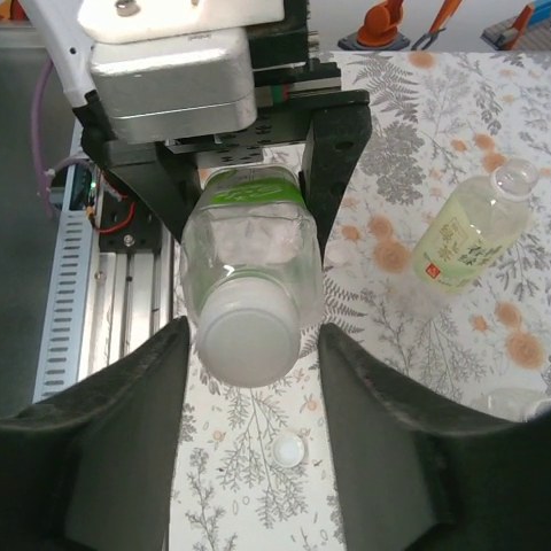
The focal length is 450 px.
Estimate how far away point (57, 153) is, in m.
0.58
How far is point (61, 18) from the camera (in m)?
0.38
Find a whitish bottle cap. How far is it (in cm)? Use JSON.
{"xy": [247, 340], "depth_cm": 13.5}
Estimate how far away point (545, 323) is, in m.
0.50
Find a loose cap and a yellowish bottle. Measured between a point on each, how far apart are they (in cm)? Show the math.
Loose cap: at (287, 450), depth ≈ 42.5 cm
Yellowish bottle: at (466, 238), depth ≈ 36.0 cm
Offset across the image ≈ 24.0 cm
Depth offset = 42.5 − 36.0 = 6.5 cm
Total distance = √(offset across the image² + depth offset²) = √(24.0² + 6.5²) = 24.9 cm
